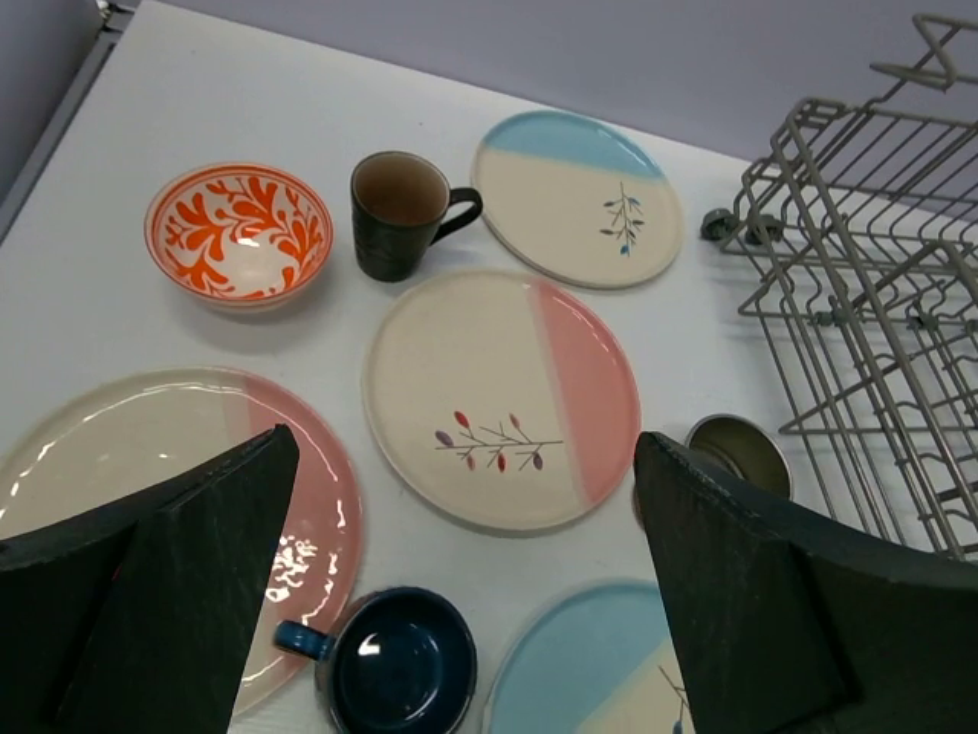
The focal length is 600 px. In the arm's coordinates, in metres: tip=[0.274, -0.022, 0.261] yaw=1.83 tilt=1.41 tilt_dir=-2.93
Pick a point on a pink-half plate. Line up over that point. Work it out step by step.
Pink-half plate: at (141, 428)
Where the gripper would land: (365, 599)
Gap right in the image ≈ -0.147 m
Gap up in the image ≈ 0.088 m
Image right, in the arm's axes = (cos(yaw), sin(yaw)) = (cos(1.83), sin(1.83)) = (-0.256, 0.967)
Image up, in the arm's axes = (-sin(yaw), cos(yaw)) = (-0.967, -0.256)
Move = gap right × image right + gap up × image up = -0.147 × (-0.256, 0.967) + 0.088 × (-0.967, -0.256) = (-0.047, -0.165) m
New position = tip + move = (0.274, -0.022) + (-0.047, -0.165) = (0.227, -0.187) m
Distance to move = √((-0.047)² + (-0.165)²) = 0.172 m
Lined up to begin with (within 0.02 m)? 0.172 ≥ 0.02, so no
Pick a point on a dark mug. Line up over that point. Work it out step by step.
Dark mug: at (402, 198)
Where the gripper would land: (365, 599)
Gap right in the image ≈ -0.009 m, after correcting for the viewing angle (in raw pixels, the point is right of the landing spot)
Gap up in the image ≈ 0.277 m
Image right, in the arm's axes = (cos(yaw), sin(yaw)) = (cos(1.83), sin(1.83)) = (-0.256, 0.967)
Image up, in the arm's axes = (-sin(yaw), cos(yaw)) = (-0.967, -0.256)
Move = gap right × image right + gap up × image up = -0.009 × (-0.256, 0.967) + 0.277 × (-0.967, -0.256) = (-0.266, -0.080) m
New position = tip + move = (0.274, -0.022) + (-0.266, -0.080) = (0.008, -0.102) m
Distance to move = √((-0.266)² + (-0.080)²) = 0.278 m
Lined up to begin with (within 0.02 m)? 0.278 ≥ 0.02, so no
